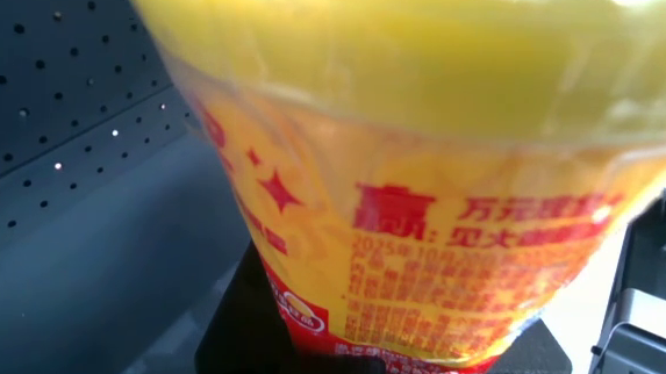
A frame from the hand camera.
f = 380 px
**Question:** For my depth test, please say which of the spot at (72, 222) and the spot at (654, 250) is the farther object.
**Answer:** the spot at (654, 250)

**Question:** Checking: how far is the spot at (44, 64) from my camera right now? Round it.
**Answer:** approx. 10 inches

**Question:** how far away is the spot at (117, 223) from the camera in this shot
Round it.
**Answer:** approx. 12 inches

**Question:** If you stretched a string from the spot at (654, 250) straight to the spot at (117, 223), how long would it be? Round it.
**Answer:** approx. 25 inches

